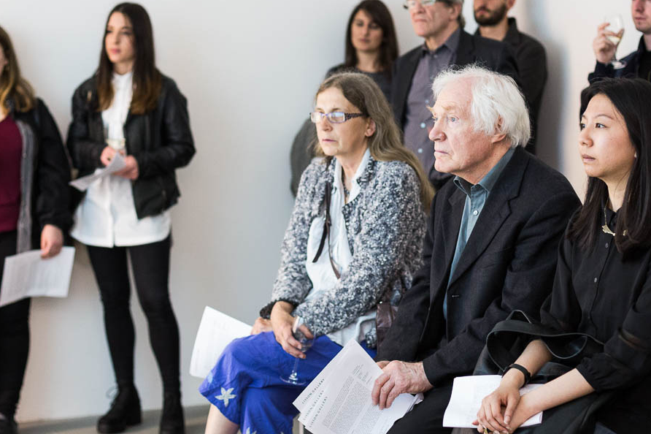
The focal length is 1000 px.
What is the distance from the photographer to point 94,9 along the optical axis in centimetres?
472

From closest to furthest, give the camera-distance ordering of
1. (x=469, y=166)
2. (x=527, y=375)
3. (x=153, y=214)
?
(x=527, y=375)
(x=469, y=166)
(x=153, y=214)

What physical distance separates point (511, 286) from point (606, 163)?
45 cm

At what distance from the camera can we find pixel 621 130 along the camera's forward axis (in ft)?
7.24

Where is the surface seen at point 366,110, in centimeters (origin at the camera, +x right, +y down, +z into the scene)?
(13, -33, 310)

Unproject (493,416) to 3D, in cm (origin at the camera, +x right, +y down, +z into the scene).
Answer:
(36, 43, 215)

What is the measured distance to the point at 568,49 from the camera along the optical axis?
4.67 metres

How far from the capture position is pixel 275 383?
2842 mm

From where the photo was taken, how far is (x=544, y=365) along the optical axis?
222cm

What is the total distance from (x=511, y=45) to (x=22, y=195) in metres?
2.31

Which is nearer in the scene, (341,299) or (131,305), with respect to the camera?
(341,299)

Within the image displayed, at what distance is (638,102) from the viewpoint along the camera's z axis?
2.20 meters

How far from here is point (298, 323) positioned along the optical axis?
2904mm

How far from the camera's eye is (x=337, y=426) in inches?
99.7

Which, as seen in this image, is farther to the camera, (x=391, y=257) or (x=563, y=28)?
(x=563, y=28)

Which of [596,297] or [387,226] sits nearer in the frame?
[596,297]

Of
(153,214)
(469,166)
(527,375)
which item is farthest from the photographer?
(153,214)

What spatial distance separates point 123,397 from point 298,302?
1.73 m

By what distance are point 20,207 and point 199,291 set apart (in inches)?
39.7

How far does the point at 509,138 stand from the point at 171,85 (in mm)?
2297

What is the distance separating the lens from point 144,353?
4.88m

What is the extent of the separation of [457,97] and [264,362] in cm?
92

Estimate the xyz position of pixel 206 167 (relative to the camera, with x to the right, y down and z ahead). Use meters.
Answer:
(-0.58, -0.24, 4.99)
